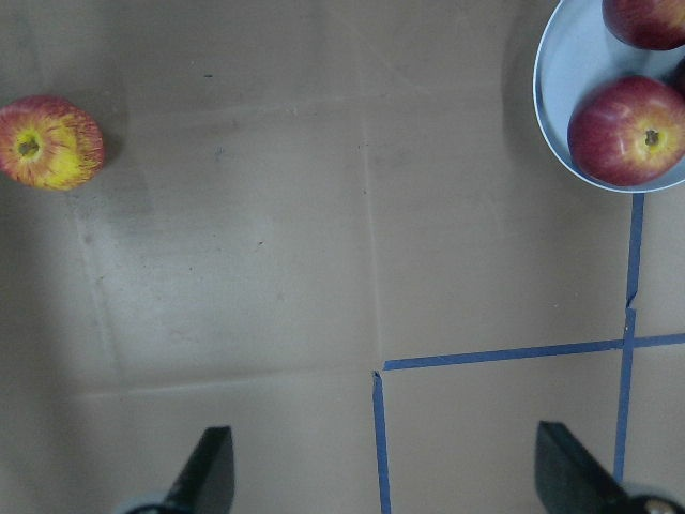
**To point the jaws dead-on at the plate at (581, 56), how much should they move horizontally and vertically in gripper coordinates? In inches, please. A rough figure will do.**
7 to the right, then 8 up

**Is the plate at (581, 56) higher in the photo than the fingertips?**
yes

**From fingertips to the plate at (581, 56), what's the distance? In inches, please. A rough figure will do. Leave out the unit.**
14

